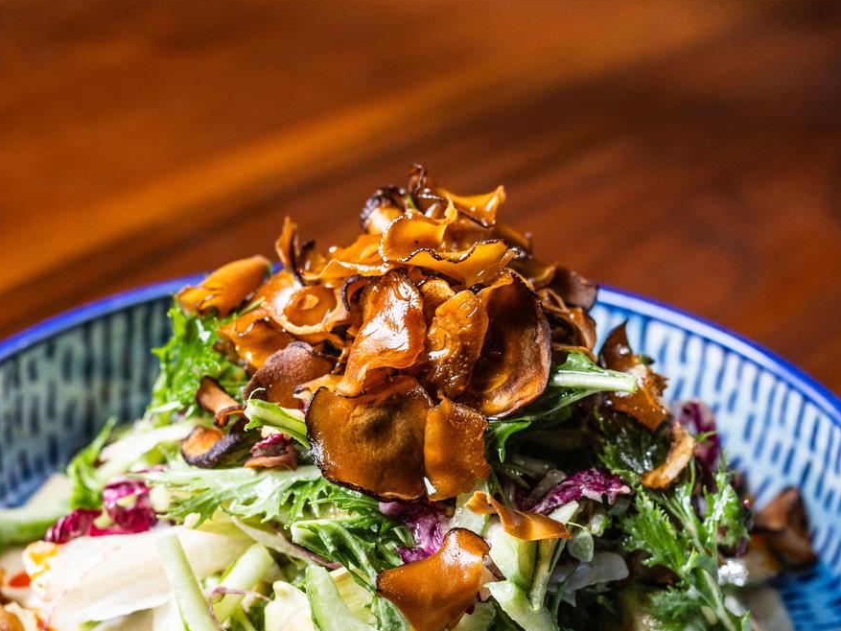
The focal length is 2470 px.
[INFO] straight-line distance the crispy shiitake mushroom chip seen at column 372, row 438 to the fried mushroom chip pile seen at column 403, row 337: 2.0 cm
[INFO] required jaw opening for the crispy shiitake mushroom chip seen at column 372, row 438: 2.4 cm
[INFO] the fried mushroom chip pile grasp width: 8.0 cm
